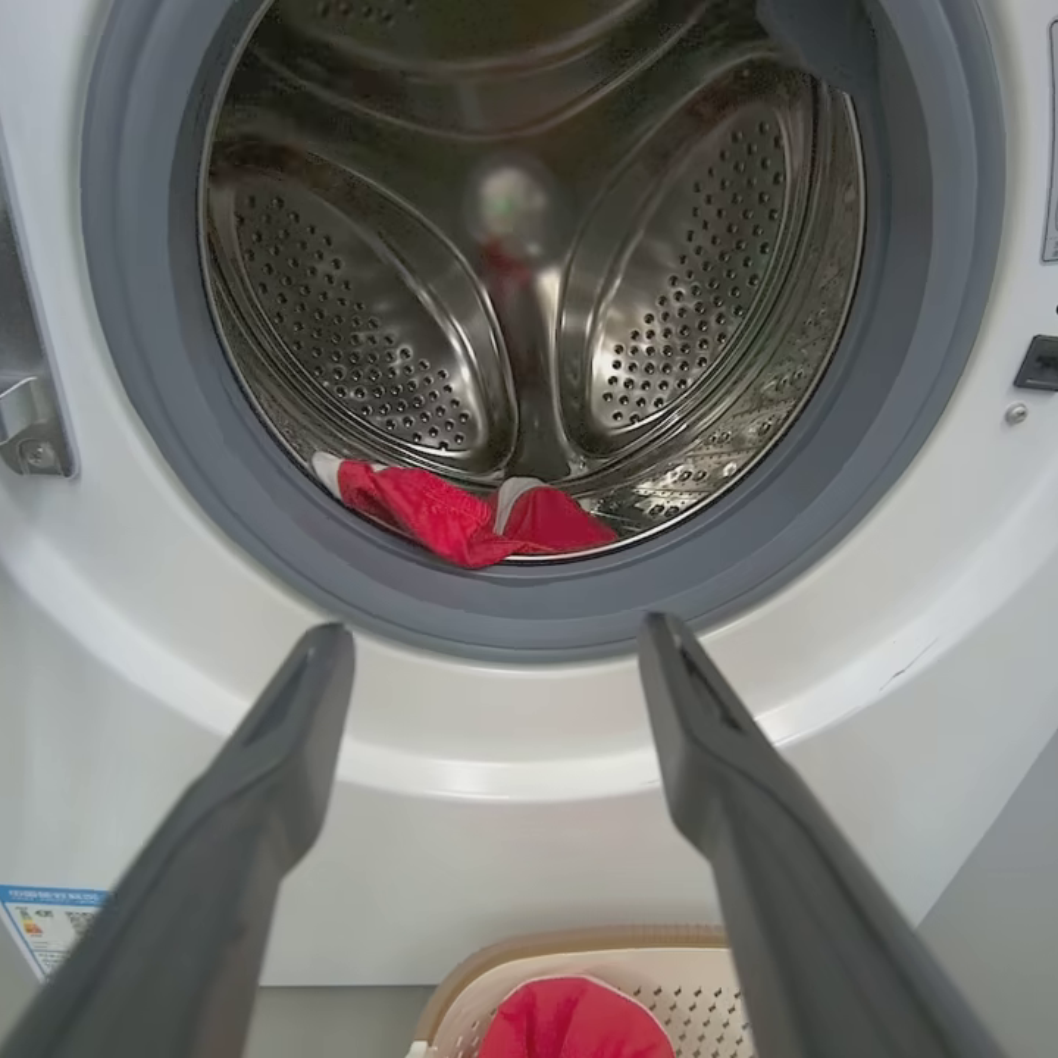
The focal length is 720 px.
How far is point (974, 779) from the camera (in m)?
0.38
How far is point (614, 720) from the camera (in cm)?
35.8
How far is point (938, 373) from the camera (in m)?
0.27
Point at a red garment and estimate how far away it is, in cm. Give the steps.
Location: (566, 1016)
Endpoints: (492, 1017), (654, 1017)
Size in pixels = 654 − 492 = 162 px
Real size ≈ 8.1 cm
Distance = focal length × real size ÷ size in pixels = 720 × 8.1 ÷ 162 = 36.0 cm
